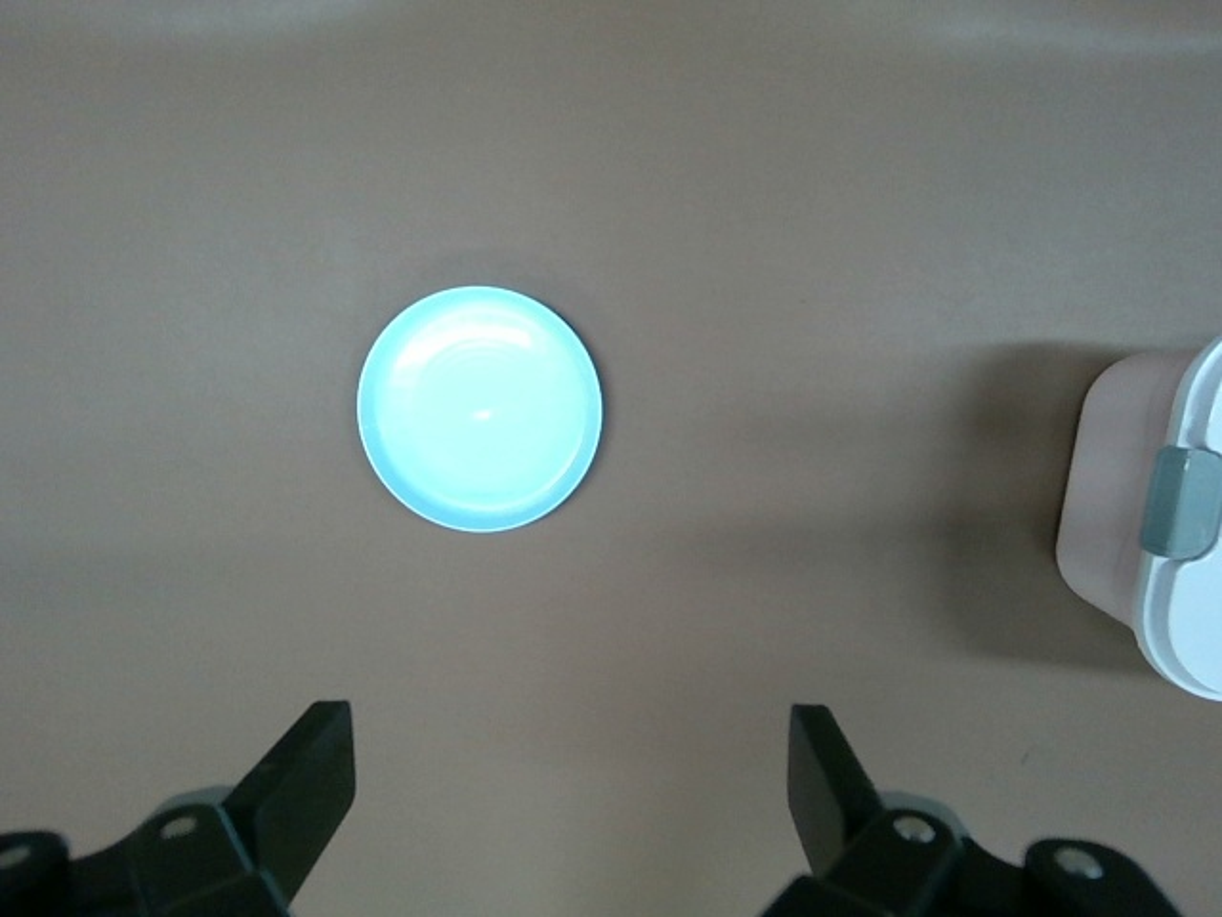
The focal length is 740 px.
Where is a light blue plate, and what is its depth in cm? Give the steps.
Position in the image: (478, 396)
Opposite edges: (392, 321), (567, 495)
Apparent span = sqrt((567 - 392)^2 + (495 - 321)^2) = 247 px
Physical span ≈ 18.6 cm
Distance from the camera = focal length * physical span / apparent span = 740 * 18.6 / 247 = 55.7 cm
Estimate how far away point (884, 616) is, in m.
0.60
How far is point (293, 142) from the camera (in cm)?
55.5
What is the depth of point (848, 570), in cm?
59.2
